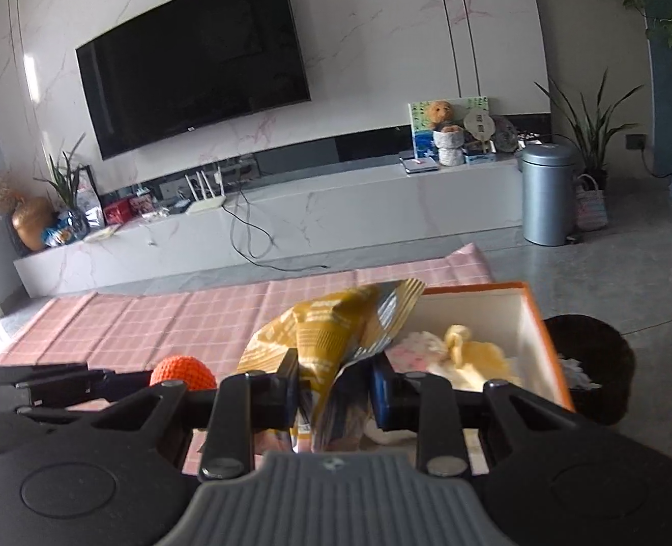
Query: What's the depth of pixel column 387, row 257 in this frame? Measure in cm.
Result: I'd say 163.3 centimetres.
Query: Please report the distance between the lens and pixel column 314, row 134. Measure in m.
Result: I'd say 1.744 metres.
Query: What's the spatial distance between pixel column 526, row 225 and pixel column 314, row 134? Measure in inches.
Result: Estimated: 41.9 inches.
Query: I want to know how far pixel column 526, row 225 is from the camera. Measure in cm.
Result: 149.6 centimetres from the camera.
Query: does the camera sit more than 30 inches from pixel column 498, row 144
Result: Yes
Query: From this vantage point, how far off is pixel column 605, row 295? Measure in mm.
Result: The camera is 1085 millimetres from pixel column 605, row 295.
